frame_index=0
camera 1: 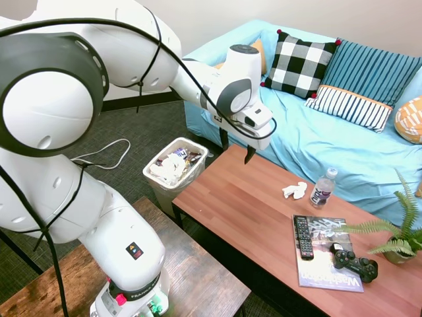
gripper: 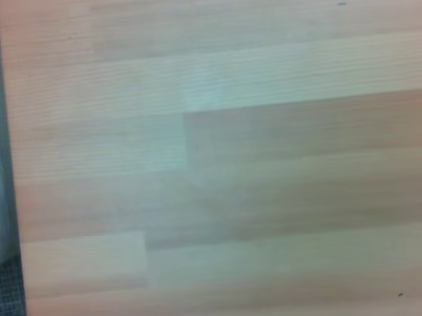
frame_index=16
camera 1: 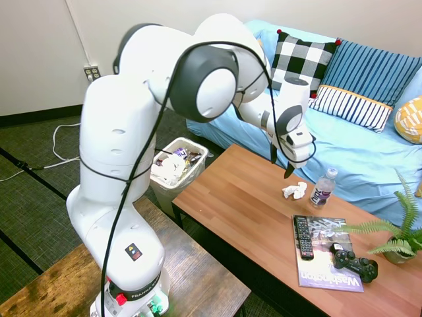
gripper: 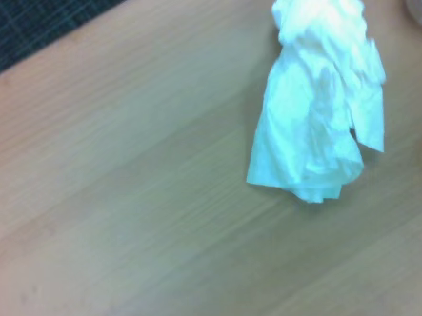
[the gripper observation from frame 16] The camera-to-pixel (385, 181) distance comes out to 30.3 centimetres.
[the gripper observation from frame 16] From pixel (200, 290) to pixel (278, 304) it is 4.2 centimetres.
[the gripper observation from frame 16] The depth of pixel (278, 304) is 29.7 centimetres.
